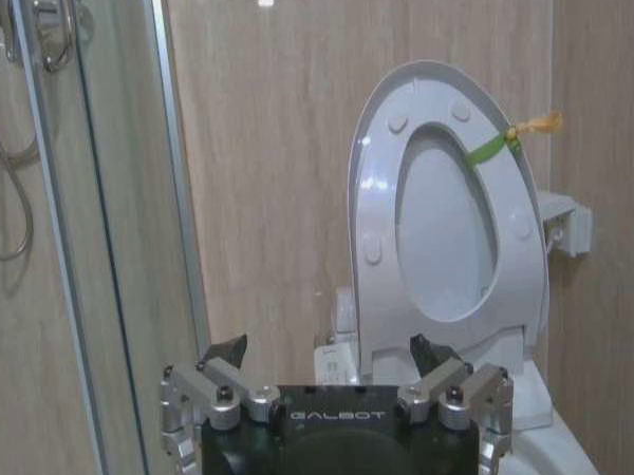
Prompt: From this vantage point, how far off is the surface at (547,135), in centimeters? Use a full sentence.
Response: The surface at (547,135) is at a depth of 100.6 cm.

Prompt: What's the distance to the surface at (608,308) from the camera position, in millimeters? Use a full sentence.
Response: The camera sees the surface at (608,308) at a depth of 878 mm.

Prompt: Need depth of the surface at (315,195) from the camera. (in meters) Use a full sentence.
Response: The camera is separated from the surface at (315,195) by 0.987 m.

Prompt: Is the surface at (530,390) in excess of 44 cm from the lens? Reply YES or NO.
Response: YES

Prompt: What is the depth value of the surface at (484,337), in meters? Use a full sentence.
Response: In this image, the depth of the surface at (484,337) is roughly 0.690 m.

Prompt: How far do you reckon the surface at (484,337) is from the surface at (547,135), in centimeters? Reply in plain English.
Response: Straight-line distance, the surface at (484,337) to the surface at (547,135): 60.0 cm.

